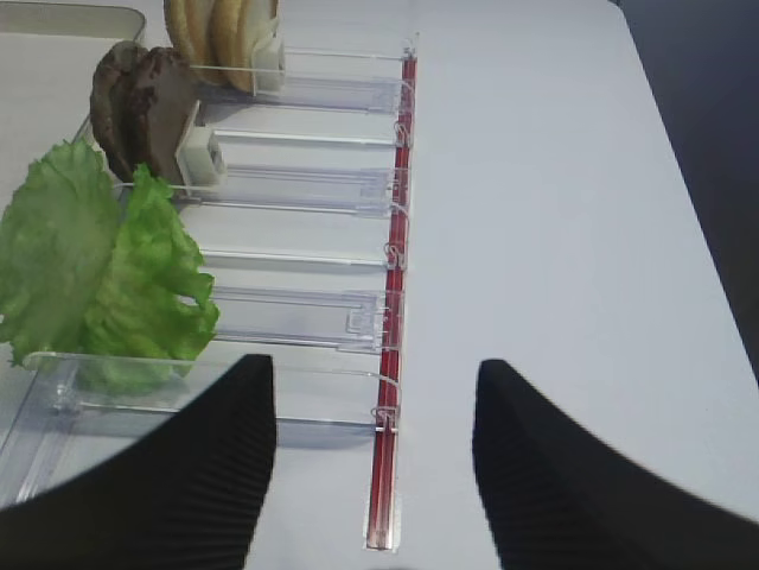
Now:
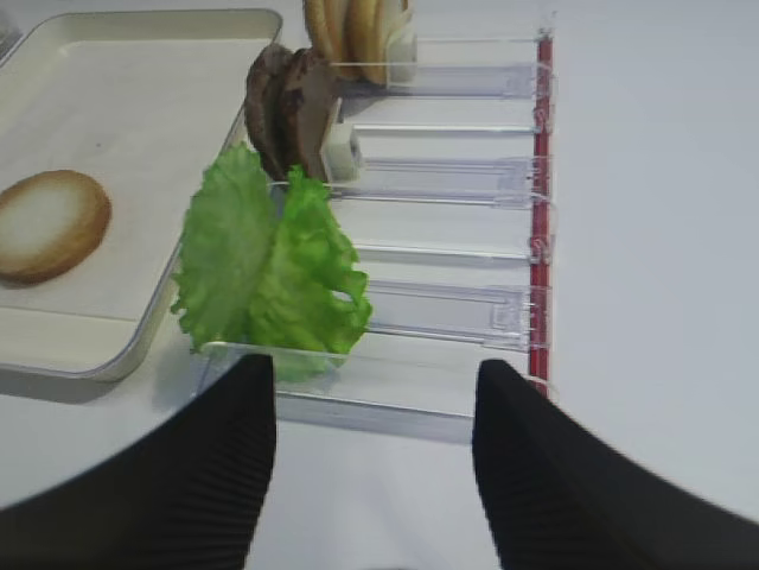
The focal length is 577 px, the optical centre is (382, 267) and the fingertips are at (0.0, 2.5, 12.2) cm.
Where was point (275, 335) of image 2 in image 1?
[114, 344]
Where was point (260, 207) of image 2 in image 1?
[101, 207]
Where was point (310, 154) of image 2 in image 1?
[163, 156]
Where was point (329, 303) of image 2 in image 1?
[173, 308]
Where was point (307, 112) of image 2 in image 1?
[160, 112]
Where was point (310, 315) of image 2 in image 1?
[152, 321]
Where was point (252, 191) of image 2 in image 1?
[91, 190]
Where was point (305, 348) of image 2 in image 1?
[147, 356]
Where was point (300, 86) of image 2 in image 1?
[152, 84]
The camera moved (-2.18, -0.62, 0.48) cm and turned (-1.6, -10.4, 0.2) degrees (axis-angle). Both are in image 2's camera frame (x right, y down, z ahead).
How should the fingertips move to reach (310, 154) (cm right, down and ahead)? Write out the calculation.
In image 1: (163, 156)
Lens distortion: small
Without the rotation = (163, 156) rotated by (1.6, 10.4, -0.2) degrees = (275, 146)
Parallax in x = 275 - 310 = -35 px
Pixels from centre = 275 - 382 = -107 px
Depth = (focal length · move right - pixels from centre · move ahead) / parallax = (577 · (-2.18) - (-107) · 0.48) / (-35) = (-1257.86 - (-51.36)) / (-35) = -1206.5 / (-35) = 34.5 cm
Right of the camera = (x - centre x) · depth / focal length = (310 - 382) · 34.5 / 577 = -4.3 cm
Down from the camera = (y - centre y) · depth / focal length = (154 - 267) · 34.5 / 577 = -6.8 cm
From the fingertips = (right, down, depth) - fingertips = (-4.3, -6.8, 34.5) - (0.0, 2.5, 12.2) = (-4.3, -9.3, 22.3) cm
Between the fingers? no
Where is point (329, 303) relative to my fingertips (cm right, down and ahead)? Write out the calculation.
In image 1: (173, 308)
Lens distortion: small
Without the rotation = (173, 308) rotated by (1.6, 10.4, -0.2) degrees = (286, 291)
Parallax in x = 286 - 329 = -43 px
Pixels from centre = 286 - 382 = -96 px
Depth = (focal length · move right - pixels from centre · move ahead) / parallax = (577 · (-2.18) - (-96) · 0.48) / (-43) = (-1257.86 - (-46.08)) / (-43) = -1211.78 / (-43) = 28.2 cm
Right of the camera = (x - centre x) · depth / focal length = (329 - 382) · 28.2 / 577 = -2.6 cm
Down from the camera = (y - centre y) · depth / focal length = (303 - 267) · 28.2 / 577 = 1.8 cm
From the fingertips = (right, down, depth) - fingertips = (-2.6, 1.8, 28.2) - (0.0, 2.5, 12.2) = (-2.6, -0.7, 16.0) cm
Between the fingers? no
